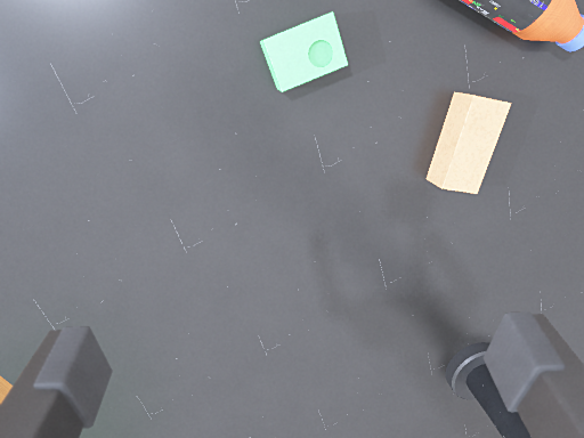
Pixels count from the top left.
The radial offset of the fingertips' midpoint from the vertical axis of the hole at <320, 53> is 9.9 cm.
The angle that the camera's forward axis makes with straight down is 24 deg.
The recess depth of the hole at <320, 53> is 0.5 cm.
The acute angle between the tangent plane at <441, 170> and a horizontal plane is 89 deg.
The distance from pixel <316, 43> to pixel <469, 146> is 18.5 cm.
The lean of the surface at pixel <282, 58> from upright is 90 deg.
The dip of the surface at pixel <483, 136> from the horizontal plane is 0 deg.
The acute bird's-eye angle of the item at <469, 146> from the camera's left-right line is 79 deg.
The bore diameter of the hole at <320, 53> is 2.2 cm.
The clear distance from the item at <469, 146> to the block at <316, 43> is 12.9 cm.
